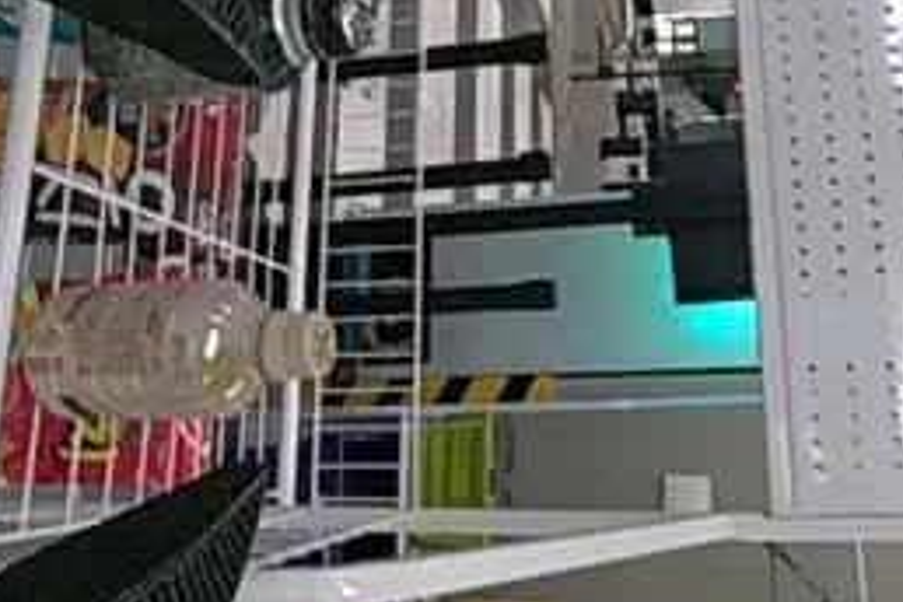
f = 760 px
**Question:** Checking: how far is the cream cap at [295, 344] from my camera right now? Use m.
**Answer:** 0.329 m

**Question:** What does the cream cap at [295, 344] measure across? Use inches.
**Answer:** 1.3 in

